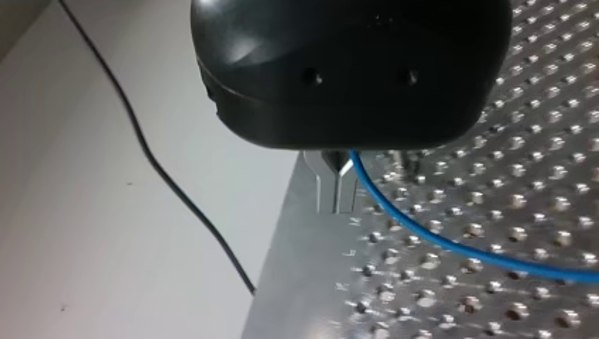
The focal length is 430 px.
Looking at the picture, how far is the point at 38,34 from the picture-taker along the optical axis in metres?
2.045

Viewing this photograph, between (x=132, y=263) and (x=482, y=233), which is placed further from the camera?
(x=132, y=263)

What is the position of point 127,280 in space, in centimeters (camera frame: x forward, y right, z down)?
(106.1, -43.5, 24.0)

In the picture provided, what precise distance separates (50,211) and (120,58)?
625 mm

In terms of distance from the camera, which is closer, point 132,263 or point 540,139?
point 540,139

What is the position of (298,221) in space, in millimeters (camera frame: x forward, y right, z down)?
(262, -3, 23)

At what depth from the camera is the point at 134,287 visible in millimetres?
1039

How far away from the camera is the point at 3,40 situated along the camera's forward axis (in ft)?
6.805

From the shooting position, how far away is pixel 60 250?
3.903 ft

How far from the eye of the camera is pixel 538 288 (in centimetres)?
20.1

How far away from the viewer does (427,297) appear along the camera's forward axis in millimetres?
214

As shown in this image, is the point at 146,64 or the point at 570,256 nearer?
the point at 570,256

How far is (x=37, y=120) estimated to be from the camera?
160.0cm

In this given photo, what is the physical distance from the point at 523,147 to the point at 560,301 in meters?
0.090

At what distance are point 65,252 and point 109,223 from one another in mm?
138

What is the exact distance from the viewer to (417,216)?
0.240m

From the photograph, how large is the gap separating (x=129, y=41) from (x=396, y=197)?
64.97 inches
